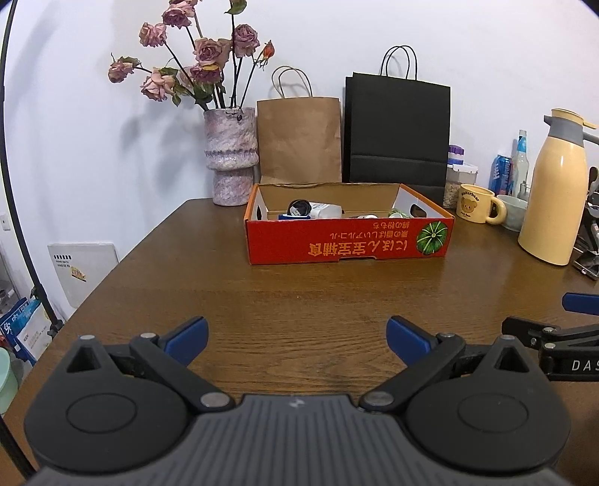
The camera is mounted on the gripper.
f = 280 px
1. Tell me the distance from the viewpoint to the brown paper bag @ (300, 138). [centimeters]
64.7 centimeters
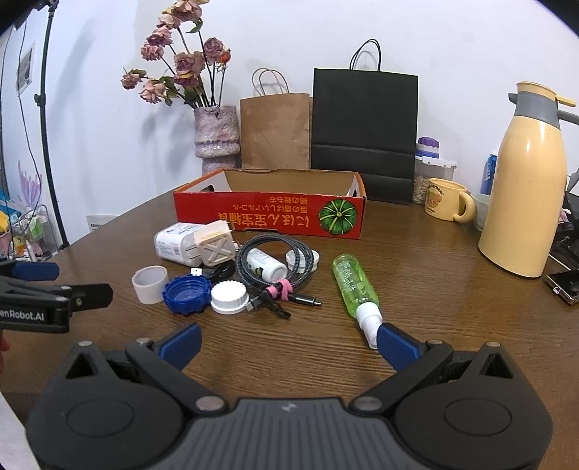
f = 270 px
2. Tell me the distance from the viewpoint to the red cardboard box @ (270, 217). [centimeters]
43.1 centimeters
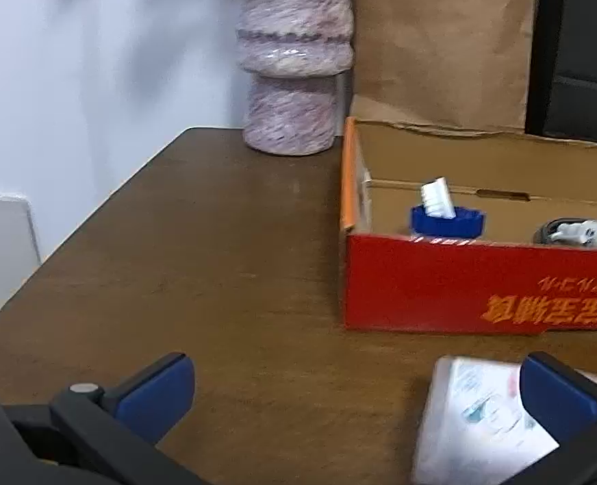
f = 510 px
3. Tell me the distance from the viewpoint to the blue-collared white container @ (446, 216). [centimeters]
34.1 centimeters
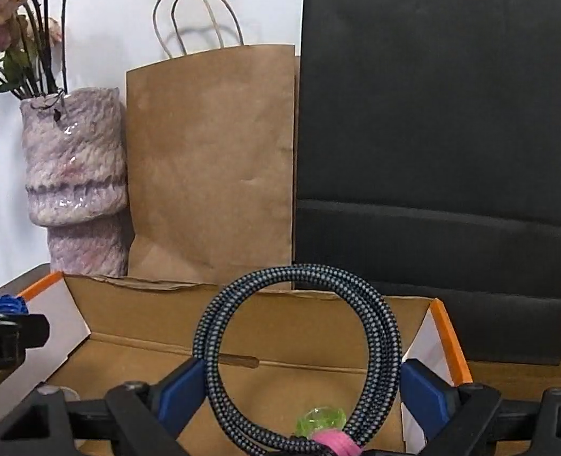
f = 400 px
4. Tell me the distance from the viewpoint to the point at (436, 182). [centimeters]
28.7 centimeters
